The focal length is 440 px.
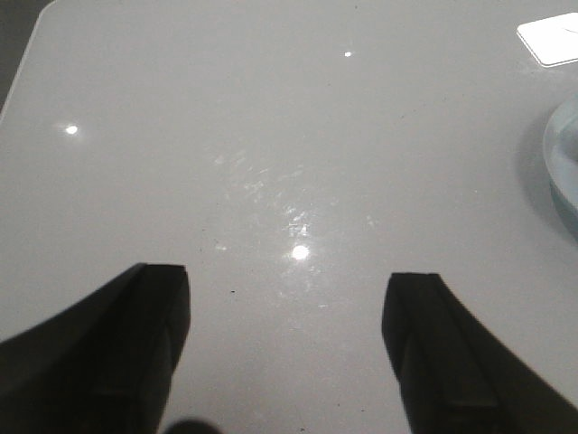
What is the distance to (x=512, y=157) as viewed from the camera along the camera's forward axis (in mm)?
380

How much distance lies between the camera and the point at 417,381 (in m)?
0.09

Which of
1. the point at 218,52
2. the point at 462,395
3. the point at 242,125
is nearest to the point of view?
the point at 462,395

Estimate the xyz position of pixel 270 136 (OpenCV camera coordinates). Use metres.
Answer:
(-0.020, -0.062, 0.453)

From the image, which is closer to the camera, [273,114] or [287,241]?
[287,241]

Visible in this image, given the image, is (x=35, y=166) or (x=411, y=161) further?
(x=35, y=166)

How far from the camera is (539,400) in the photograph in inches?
2.74

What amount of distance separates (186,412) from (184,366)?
32 millimetres

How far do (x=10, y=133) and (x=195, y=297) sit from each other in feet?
1.17

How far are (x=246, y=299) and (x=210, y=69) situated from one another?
31.1cm

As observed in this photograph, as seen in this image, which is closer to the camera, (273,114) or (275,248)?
(275,248)

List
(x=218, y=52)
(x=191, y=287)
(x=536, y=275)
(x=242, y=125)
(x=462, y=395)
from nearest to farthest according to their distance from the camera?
1. (x=462, y=395)
2. (x=536, y=275)
3. (x=191, y=287)
4. (x=242, y=125)
5. (x=218, y=52)

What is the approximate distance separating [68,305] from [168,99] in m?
0.25

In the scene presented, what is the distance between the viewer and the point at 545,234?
1.096 feet

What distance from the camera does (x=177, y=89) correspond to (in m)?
0.53

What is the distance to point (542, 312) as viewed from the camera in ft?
0.99

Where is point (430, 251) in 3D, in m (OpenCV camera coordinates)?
(0.109, 0.042, 0.344)

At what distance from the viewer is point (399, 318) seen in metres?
0.10

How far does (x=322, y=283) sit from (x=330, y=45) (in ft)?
0.99

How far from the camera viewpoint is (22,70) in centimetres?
62.3

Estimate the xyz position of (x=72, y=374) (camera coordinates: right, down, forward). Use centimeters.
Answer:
(-3.5, 2.9, 7.2)

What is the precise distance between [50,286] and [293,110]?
0.28 meters

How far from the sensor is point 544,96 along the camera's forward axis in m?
0.41
